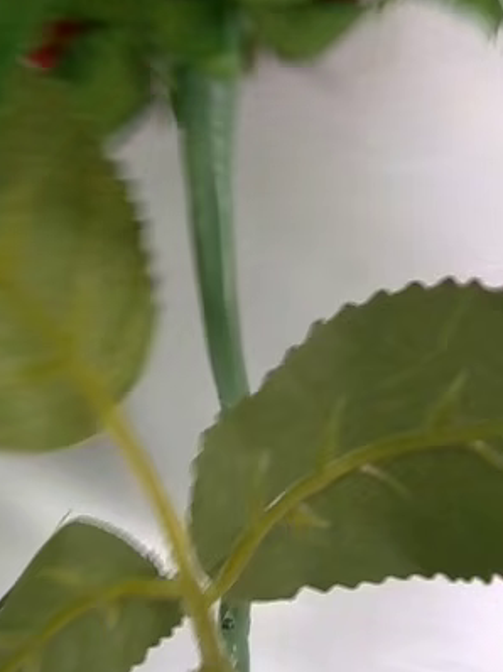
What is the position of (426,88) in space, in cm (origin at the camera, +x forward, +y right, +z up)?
(11.6, 2.9, 4.1)

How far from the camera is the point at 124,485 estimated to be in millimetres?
123

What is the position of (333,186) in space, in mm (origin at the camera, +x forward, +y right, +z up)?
(118, 14, 25)

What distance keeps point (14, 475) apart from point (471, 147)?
10.1 cm

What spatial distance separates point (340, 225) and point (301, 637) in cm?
7.9

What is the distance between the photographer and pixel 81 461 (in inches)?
4.78

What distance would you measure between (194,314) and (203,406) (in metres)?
0.017

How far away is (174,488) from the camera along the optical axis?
122mm

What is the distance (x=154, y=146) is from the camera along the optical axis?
11.3 cm

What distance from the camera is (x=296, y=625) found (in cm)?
12.6

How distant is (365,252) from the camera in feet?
0.390

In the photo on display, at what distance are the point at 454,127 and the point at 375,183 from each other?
0.016 meters

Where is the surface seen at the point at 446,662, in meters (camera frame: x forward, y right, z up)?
(0.128, 0.039, -0.065)

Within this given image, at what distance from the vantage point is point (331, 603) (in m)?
0.127

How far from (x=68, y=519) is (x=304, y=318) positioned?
0.059 metres

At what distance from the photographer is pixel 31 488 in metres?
0.122

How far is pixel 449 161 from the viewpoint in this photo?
0.118 metres

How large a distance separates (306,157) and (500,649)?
101 mm
